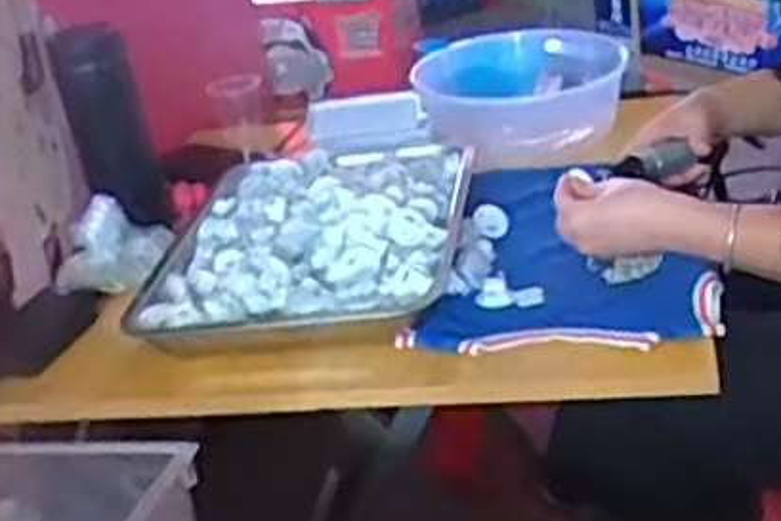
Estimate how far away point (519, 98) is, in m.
1.315
